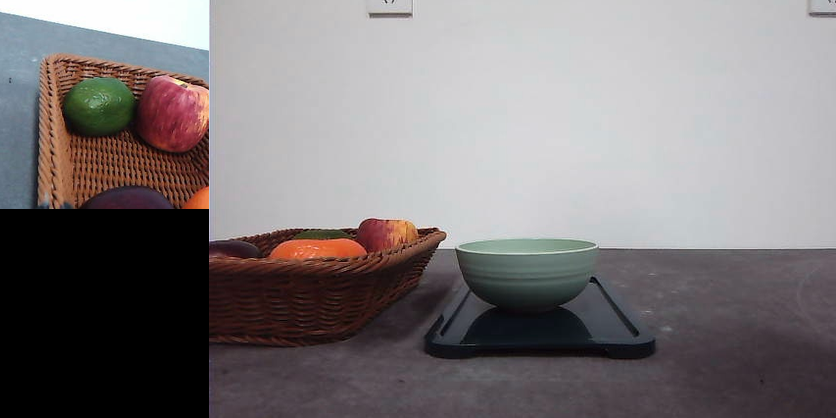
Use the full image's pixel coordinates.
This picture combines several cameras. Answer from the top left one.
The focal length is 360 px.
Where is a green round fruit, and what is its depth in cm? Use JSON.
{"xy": [99, 105], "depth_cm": 33.6}
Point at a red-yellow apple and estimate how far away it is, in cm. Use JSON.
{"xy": [175, 113], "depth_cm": 33.2}
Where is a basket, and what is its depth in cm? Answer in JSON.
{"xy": [111, 164], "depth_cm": 33.5}
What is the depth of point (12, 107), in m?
0.409
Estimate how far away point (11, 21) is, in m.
0.673
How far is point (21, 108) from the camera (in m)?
0.413
